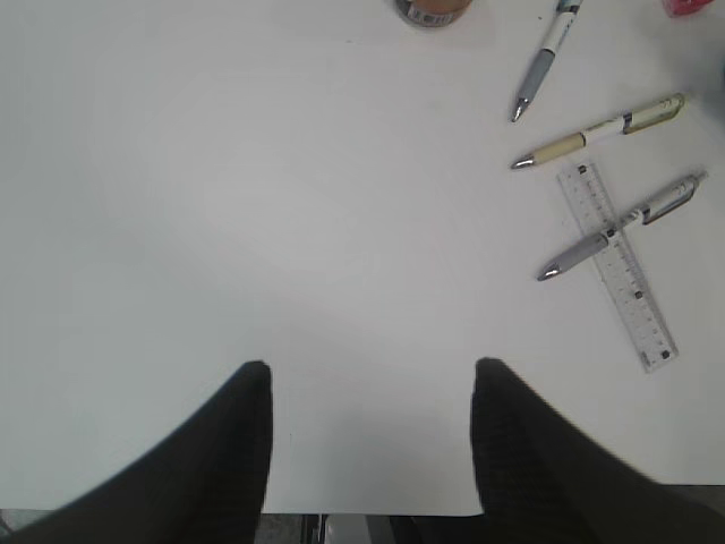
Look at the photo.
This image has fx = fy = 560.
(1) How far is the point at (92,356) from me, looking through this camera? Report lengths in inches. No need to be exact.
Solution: around 14 in
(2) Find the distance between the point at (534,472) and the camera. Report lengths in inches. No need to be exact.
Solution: around 3 in
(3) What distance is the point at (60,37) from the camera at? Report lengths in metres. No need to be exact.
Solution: around 0.37 m
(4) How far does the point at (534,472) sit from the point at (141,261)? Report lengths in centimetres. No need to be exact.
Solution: around 34 cm
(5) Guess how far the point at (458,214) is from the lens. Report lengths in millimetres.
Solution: around 394 mm
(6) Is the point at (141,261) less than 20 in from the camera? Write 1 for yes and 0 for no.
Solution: 1
